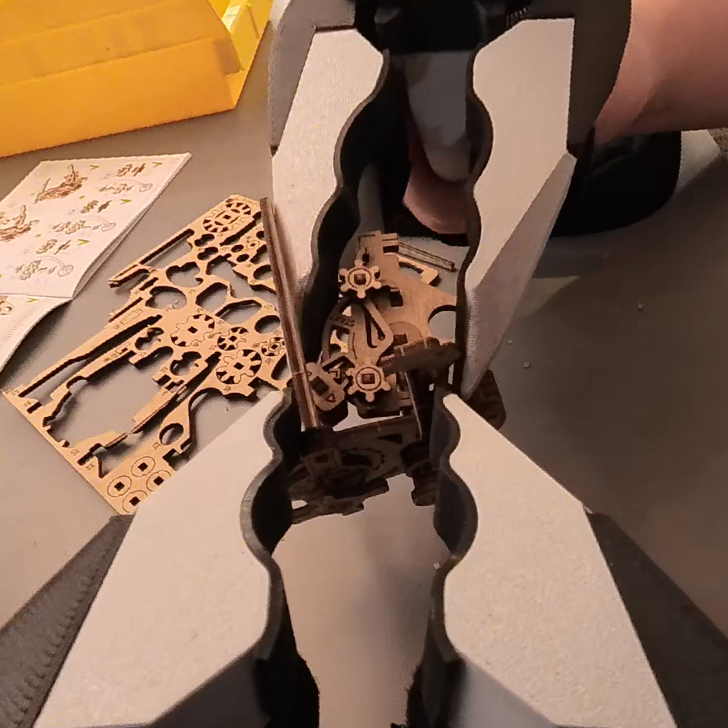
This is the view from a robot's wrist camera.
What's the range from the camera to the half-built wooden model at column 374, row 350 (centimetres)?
It's 15.1 centimeters away.

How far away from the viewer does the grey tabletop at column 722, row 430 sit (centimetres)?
Close to 20.1 centimeters.

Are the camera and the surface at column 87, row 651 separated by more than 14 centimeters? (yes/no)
No

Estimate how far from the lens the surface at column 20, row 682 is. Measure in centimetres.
Roughly 6.4 centimeters from the viewpoint.

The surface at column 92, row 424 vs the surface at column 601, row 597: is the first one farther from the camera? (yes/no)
Yes

